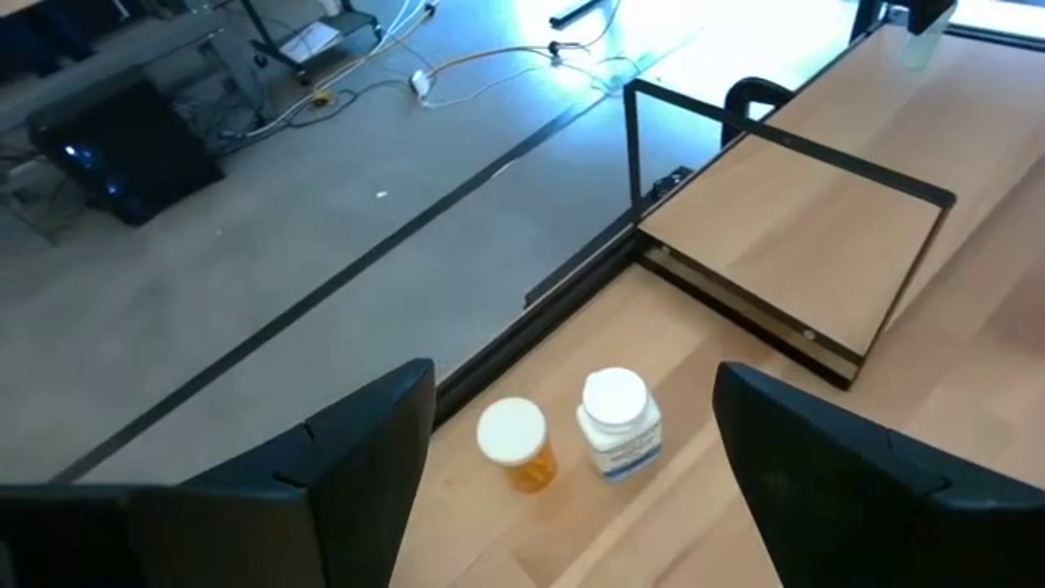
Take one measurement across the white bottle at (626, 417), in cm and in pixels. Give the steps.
Real size ≈ 4.9 cm
Edge pixels: (584, 434), (657, 406)
Size in pixels = √((657 - 584)² + (434 - 406)²) = 78 px
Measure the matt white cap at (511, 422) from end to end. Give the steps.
Real size ≈ 4.4 cm
Edge pixels: (511, 397), (511, 466)
Size in pixels = 466 - 397 = 69 px
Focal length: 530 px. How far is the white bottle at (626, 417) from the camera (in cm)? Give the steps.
Distance = focal length × real size / size in pixels = 530 × 4.9 / 78 = 33.3 cm
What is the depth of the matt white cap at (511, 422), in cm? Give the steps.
Distance = focal length × real size / size in pixels = 530 × 4.4 / 69 = 33.8 cm
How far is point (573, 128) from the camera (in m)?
2.11
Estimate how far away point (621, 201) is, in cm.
179.2
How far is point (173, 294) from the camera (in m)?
1.96
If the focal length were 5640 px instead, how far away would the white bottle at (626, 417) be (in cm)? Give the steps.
Distance = focal length × real size / size in pixels = 5640 × 4.9 / 78 = 354.3 cm
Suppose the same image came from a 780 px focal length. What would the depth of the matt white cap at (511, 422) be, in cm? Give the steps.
Distance = focal length × real size / size in pixels = 780 × 4.4 / 69 = 49.7 cm
